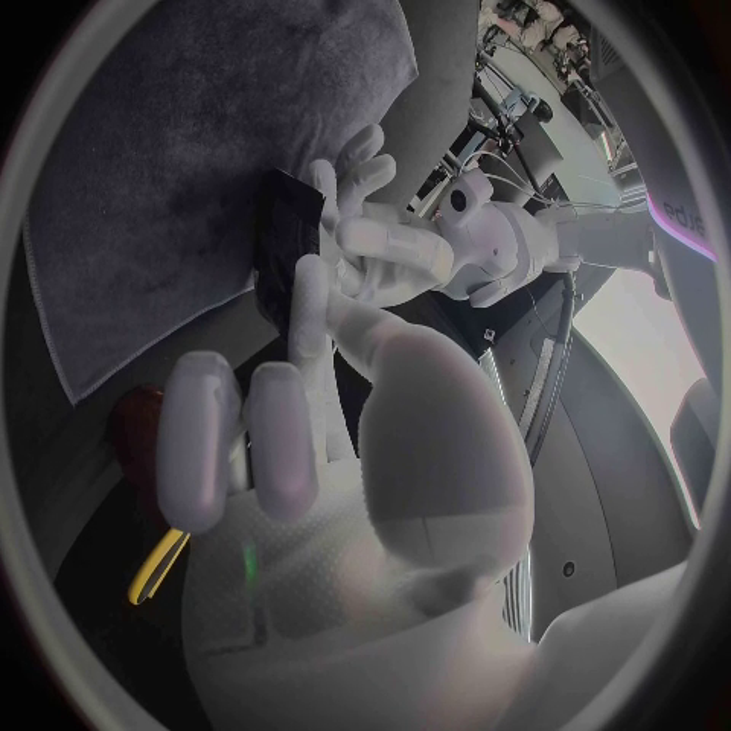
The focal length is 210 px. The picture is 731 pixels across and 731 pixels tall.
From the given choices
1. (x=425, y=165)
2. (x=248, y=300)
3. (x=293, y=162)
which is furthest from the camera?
(x=425, y=165)

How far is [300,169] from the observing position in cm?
16.7

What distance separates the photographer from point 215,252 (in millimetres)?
147

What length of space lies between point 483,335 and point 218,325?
3.207m

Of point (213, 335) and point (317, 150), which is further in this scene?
point (213, 335)

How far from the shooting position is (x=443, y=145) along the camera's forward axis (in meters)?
0.412

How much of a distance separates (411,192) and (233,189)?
55.3 cm

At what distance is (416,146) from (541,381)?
0.727m

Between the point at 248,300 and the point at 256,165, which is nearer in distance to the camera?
the point at 256,165

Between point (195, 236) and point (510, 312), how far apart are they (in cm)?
341.9

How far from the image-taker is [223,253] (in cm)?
15.6

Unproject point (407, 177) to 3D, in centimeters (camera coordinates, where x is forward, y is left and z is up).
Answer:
(40.4, -11.2, 36.0)

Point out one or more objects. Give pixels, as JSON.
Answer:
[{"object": "packet", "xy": [280, 244]}]

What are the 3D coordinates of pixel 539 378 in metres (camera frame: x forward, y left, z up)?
(0.585, -0.663, -0.039)

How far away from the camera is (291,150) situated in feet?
0.456

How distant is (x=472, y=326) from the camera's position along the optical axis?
2.687m

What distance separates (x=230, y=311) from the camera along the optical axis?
222 millimetres

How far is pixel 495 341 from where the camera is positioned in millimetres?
2679
